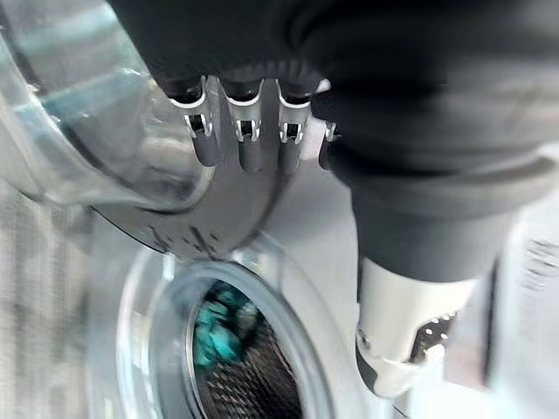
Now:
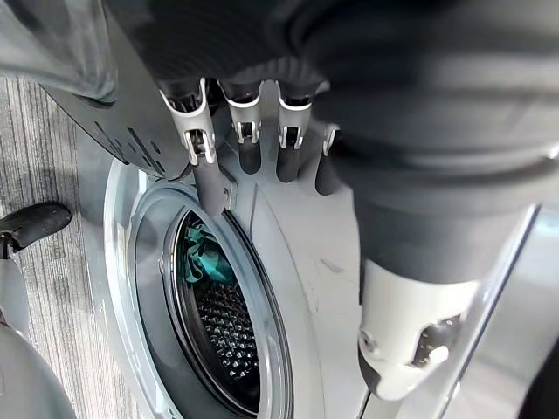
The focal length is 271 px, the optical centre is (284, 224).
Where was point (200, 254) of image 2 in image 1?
[211, 333]
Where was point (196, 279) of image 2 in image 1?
[208, 360]
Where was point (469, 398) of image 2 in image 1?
[468, 368]
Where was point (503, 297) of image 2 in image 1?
hidden
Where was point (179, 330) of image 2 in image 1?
[198, 416]
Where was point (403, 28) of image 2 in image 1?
on the gripper
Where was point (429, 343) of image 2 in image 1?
on the gripper
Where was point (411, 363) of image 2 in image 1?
on the gripper
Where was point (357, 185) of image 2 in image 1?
on the gripper
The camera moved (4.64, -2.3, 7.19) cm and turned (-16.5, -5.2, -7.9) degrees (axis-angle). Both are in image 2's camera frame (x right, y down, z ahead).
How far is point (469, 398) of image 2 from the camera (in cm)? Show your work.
In image 1: (468, 368)
Lens distortion: small
Corrected for the turn = (468, 368) rotated by (16.5, 5.2, 7.9) degrees = (466, 308)
Shift in y = 308 - 398 = -90 px
Pixels from centre = 308 - 224 = 84 px
Depth = (focal length × move down - pixels from centre × move ahead) / shift = (271 × (-2.3) - 84 × 7.19) / (-90) = (-623.3 - 603.96) / (-90) = -1227.26 / (-90) = 13.6 cm
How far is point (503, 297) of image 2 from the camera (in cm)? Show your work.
In image 1: hidden, so can't triangulate
Depth by eye ≈ 12.1 cm
